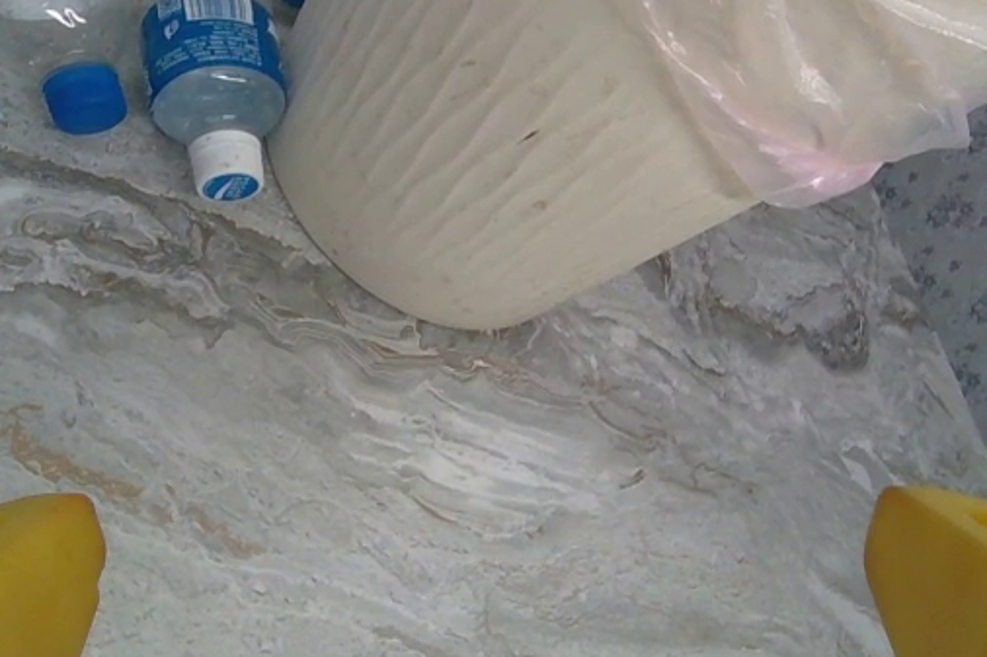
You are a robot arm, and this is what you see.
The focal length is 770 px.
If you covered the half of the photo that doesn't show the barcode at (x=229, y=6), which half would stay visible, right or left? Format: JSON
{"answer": "left"}
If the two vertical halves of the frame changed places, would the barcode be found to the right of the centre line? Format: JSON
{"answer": "yes"}
